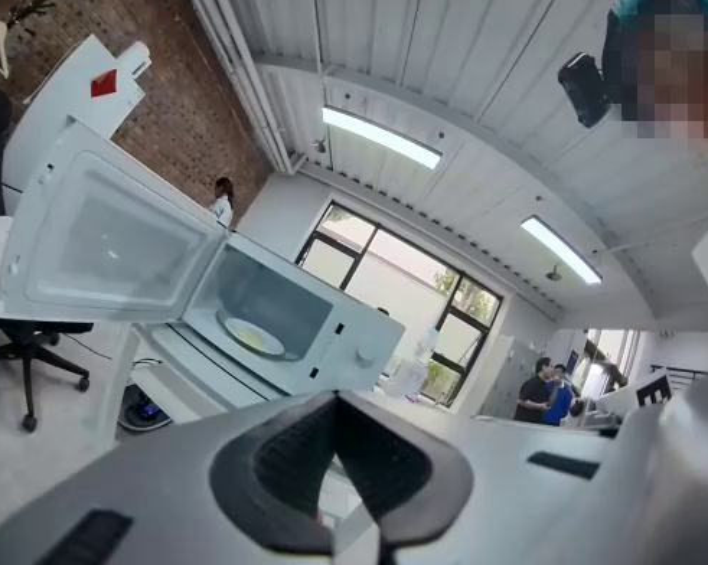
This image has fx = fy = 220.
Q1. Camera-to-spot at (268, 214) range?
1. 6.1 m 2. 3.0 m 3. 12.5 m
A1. 2

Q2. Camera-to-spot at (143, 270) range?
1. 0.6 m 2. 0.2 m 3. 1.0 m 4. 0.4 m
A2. 2

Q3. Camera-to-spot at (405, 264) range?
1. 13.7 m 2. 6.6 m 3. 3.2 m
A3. 3

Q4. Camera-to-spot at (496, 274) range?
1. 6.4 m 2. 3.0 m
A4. 2

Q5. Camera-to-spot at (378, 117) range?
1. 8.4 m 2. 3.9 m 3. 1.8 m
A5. 3

